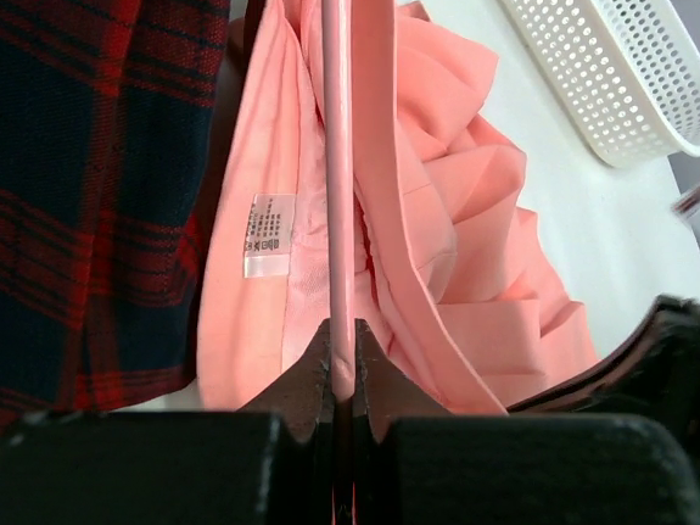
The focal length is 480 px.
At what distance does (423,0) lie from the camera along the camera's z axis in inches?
18.05

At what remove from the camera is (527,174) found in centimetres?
46.6

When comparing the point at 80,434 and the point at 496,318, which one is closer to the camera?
the point at 80,434

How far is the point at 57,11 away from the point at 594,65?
0.516m

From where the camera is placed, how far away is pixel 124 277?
17.0cm

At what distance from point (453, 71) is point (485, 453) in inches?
14.36

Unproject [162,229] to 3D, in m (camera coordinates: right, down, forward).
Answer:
(-0.065, -0.011, 0.163)

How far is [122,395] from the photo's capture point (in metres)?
0.203

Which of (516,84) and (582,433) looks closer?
(582,433)

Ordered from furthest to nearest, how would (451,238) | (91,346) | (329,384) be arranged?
(451,238), (91,346), (329,384)

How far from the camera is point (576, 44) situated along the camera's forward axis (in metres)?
0.501

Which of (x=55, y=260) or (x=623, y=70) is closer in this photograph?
(x=55, y=260)

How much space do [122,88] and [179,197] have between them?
0.122 ft

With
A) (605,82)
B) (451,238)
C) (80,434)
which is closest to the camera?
(80,434)

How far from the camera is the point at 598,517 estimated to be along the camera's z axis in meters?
0.030

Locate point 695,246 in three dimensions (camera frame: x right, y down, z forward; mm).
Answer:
(468, -22, 643)

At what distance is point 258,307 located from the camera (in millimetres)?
233

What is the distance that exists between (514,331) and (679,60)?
0.530 metres

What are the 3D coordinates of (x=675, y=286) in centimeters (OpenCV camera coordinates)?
(39.0, 2.9, 56.9)

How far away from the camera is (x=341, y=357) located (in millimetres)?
100

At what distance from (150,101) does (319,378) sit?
10.5cm

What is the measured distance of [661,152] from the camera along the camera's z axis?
512mm

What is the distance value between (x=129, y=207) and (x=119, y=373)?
7.9cm
